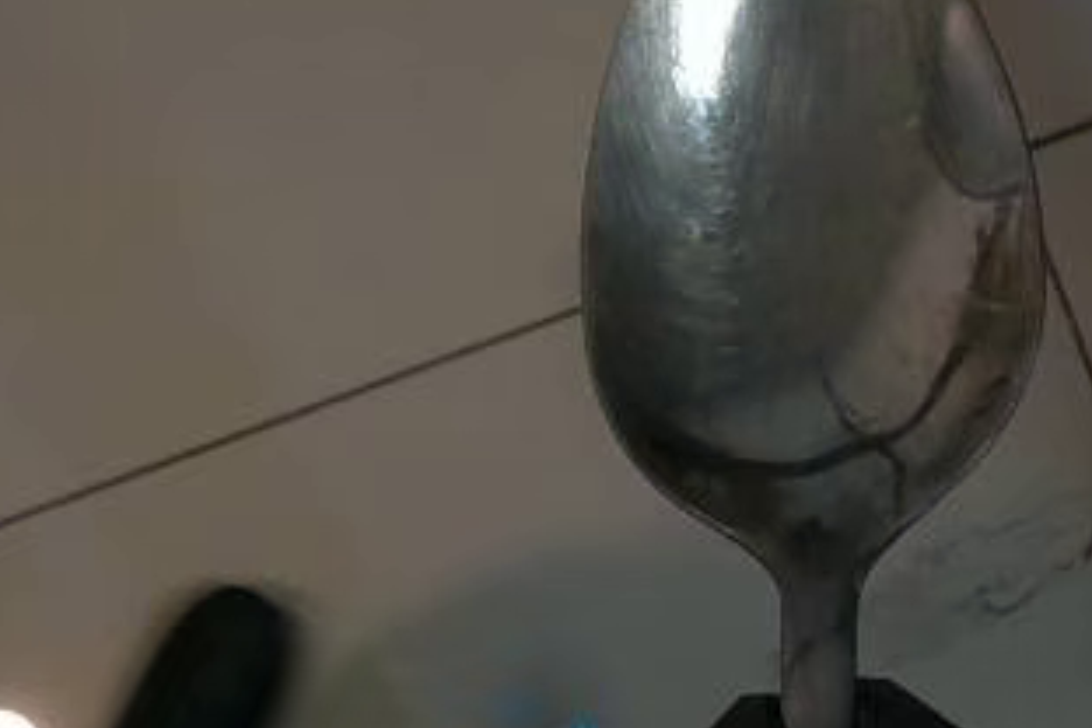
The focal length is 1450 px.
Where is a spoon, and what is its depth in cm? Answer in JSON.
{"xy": [813, 257], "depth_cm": 11.7}
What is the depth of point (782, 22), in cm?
11.7
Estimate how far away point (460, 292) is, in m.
0.68
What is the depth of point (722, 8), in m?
0.12
